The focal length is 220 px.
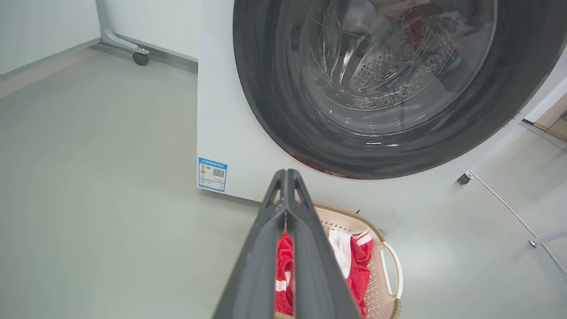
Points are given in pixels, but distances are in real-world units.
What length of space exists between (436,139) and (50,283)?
2.526 feet

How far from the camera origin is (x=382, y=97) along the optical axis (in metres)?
0.418

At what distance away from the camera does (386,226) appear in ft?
2.119

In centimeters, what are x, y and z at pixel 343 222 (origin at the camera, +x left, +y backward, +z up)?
(-13.6, -49.7, -12.5)

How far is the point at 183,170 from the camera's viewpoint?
639mm

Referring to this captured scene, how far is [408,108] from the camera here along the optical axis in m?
0.420

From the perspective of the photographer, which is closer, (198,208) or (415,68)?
(415,68)

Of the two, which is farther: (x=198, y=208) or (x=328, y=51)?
(x=198, y=208)

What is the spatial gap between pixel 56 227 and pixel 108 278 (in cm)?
16.3

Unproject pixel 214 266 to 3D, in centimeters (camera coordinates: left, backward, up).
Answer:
(15.9, -48.4, -22.2)

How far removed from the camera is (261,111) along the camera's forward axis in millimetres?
398

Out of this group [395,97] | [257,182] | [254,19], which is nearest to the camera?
[254,19]

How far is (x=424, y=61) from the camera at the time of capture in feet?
1.209

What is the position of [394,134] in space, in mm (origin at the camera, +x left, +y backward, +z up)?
(-220, -433, 67)

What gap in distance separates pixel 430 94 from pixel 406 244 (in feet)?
1.800

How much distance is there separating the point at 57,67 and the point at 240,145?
811mm

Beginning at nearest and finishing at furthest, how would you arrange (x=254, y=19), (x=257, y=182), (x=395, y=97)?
1. (x=254, y=19)
2. (x=395, y=97)
3. (x=257, y=182)

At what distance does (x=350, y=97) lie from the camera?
415 mm

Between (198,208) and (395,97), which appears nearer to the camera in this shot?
(395,97)

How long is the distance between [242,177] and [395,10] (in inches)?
18.05

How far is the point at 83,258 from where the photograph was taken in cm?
40.7

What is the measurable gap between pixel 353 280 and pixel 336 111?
35.2 cm

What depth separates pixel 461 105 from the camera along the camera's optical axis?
1.242 ft
